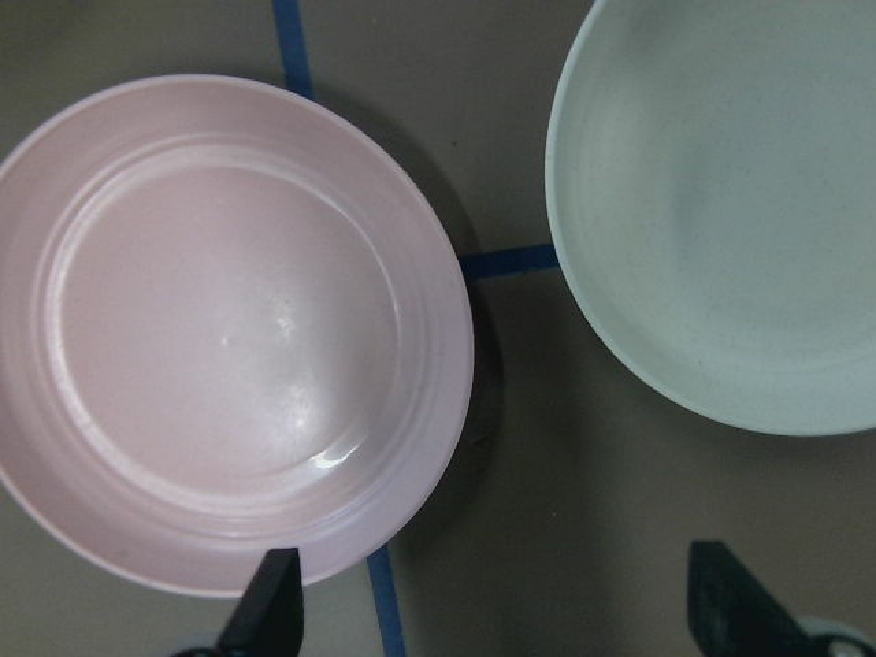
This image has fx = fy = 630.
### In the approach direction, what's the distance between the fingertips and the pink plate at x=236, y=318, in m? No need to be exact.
0.10 m.

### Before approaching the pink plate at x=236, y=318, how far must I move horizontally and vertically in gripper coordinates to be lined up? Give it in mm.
Left: 97 mm / up: 51 mm.

